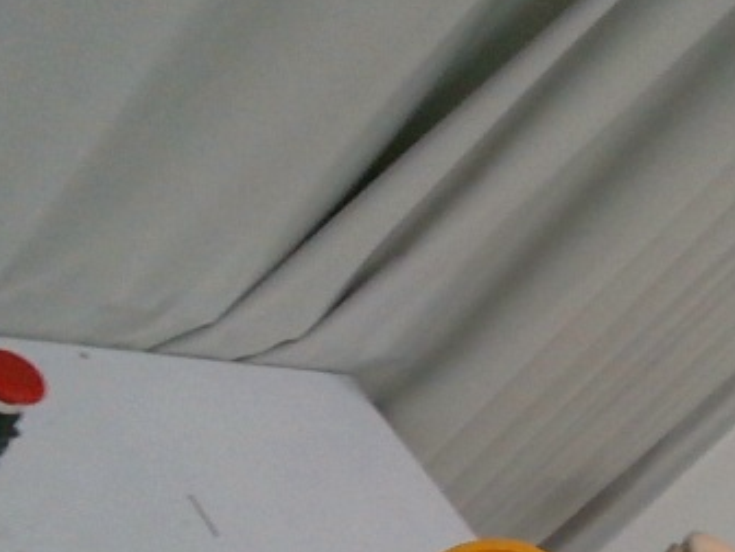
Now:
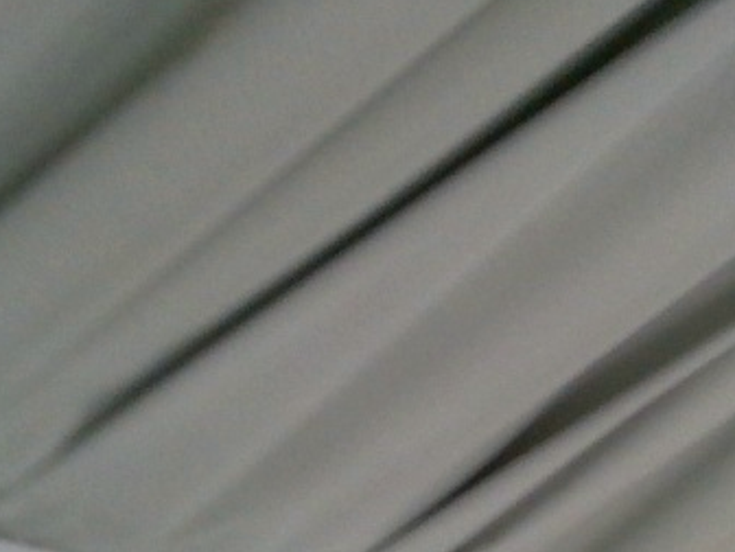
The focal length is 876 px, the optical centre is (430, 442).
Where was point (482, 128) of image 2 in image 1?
out of view
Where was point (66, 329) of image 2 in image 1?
out of view
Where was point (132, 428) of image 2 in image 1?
out of view
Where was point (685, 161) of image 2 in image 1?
out of view
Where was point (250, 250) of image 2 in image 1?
out of view
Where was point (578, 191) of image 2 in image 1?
out of view
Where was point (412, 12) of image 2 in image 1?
out of view
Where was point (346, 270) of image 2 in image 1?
out of view
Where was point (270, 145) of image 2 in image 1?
out of view
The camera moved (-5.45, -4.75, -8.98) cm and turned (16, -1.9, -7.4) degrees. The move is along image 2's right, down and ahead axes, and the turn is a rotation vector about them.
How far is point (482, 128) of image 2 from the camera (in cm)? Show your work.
Same point in image 1: out of view, so can't triangulate
Estimated depth ≈ 46.0 cm
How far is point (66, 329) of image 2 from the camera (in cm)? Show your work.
Same point in image 1: out of view, so can't triangulate
Estimated depth ≈ 42.4 cm
